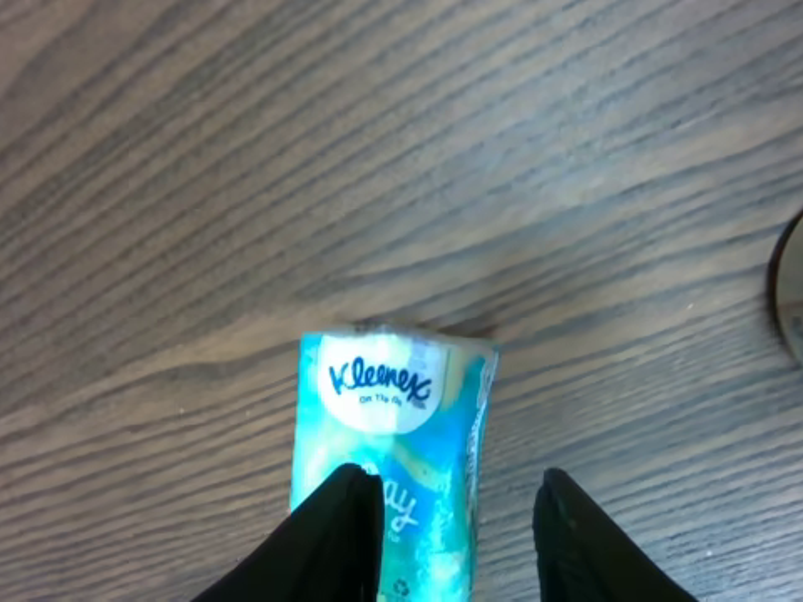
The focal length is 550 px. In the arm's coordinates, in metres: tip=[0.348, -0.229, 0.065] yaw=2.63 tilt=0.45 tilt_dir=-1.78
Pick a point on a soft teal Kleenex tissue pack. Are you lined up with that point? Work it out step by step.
Soft teal Kleenex tissue pack: pixel (393, 382)
Going straight down, the gripper lands at: (473, 430)
Gap right in the image ≈ -0.019 m
Gap up in the image ≈ 0.012 m
Image right, in the arm's axes = (cos(yaw), sin(yaw)) = (cos(2.63), sin(2.63)) = (-0.872, 0.490)
Image up, in the arm's axes = (-sin(yaw), cos(yaw)) = (-0.490, -0.872)
Move = gap right × image right + gap up × image up = -0.019 × (-0.872, 0.490) + 0.012 × (-0.490, -0.872) = (0.011, -0.020) m
Target = tip + move = (0.348, -0.229) + (0.011, -0.020) = (0.359, -0.249) m
Distance to move = √(0.011² + (-0.020)²) = 0.023 m
Lined up (within 0.02 m)? 0.023 ≥ 0.02, so no
